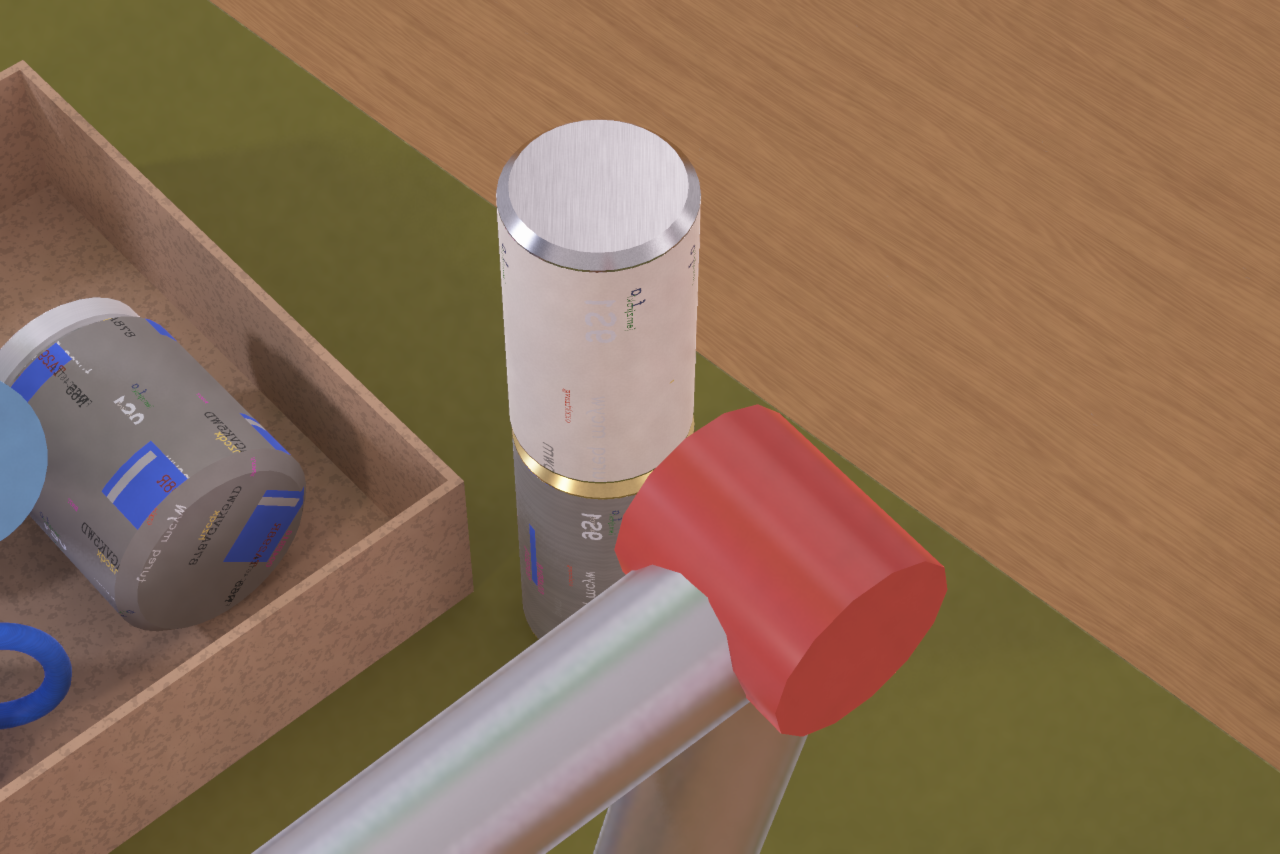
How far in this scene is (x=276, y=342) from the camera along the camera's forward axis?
3.285 ft

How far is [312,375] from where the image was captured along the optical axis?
38.94 inches

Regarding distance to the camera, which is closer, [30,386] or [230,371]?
[30,386]

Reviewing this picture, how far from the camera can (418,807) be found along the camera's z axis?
0.559m

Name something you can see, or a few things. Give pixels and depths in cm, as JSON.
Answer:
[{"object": "jar", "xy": [150, 466], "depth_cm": 91.9}]

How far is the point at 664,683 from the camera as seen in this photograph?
558 millimetres

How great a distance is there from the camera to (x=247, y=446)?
3.058ft

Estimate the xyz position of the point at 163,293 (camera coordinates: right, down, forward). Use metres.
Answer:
(-0.208, -0.058, 1.082)

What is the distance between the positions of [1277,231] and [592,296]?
4.351ft

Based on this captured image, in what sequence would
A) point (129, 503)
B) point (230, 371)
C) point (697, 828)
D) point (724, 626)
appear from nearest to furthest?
point (724, 626), point (697, 828), point (129, 503), point (230, 371)

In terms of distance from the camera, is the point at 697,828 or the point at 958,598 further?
the point at 958,598

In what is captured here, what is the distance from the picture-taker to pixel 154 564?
923 millimetres

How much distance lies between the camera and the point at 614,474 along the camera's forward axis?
86.8cm

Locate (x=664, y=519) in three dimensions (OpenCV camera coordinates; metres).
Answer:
(0.006, 0.021, 0.565)

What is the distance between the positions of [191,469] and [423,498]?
86 millimetres

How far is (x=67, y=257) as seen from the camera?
1097 millimetres

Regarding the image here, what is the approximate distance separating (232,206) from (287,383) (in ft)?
0.445

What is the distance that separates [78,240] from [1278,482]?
1048mm
